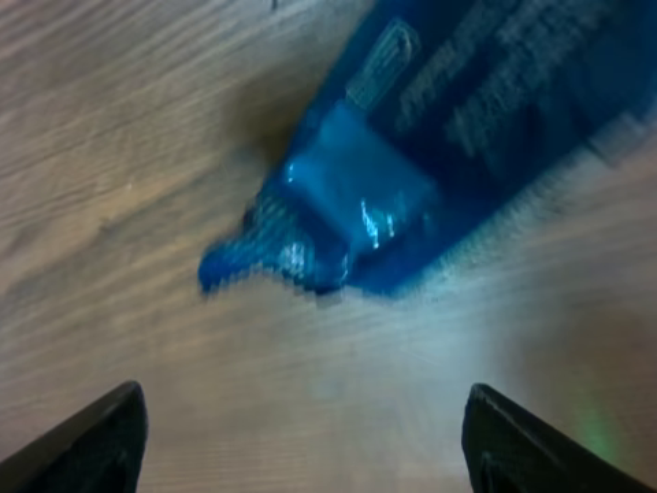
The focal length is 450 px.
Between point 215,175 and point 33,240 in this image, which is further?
point 33,240

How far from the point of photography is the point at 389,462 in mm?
189

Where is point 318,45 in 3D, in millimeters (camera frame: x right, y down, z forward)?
(-2, -44, 96)

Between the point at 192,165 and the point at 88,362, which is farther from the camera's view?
the point at 88,362

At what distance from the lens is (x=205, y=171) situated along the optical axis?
118 mm

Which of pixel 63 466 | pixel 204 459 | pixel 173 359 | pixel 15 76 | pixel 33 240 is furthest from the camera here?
pixel 204 459

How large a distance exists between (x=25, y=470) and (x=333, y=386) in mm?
118

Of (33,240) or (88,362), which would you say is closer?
(33,240)

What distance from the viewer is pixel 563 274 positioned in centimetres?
12.4

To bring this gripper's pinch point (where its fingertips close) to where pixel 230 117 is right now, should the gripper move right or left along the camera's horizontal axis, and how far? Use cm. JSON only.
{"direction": "left", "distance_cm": 1.8}

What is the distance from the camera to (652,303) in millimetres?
126

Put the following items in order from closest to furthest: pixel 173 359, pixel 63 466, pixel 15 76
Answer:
pixel 63 466
pixel 15 76
pixel 173 359

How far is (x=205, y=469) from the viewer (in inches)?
8.49

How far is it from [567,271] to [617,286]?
1.5 centimetres

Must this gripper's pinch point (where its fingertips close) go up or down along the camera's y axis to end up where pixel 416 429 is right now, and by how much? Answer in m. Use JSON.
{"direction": "down", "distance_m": 0.036}

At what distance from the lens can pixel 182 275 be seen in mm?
141

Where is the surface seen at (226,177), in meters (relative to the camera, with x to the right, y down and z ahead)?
(-0.027, -0.019, 0.118)

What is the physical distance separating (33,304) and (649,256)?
198mm

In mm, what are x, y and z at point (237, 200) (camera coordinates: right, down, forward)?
(-25, -13, 122)

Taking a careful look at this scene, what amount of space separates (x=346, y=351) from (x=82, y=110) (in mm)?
108

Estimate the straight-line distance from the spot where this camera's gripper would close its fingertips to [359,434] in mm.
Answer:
97

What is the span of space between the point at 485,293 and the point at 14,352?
18.7cm

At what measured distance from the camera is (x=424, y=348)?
0.15m

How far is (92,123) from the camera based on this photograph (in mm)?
112

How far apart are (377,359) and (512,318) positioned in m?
0.04

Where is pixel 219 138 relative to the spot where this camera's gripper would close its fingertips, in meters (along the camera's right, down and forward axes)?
(-0.022, -0.062, 0.017)

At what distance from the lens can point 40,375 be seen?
0.19m
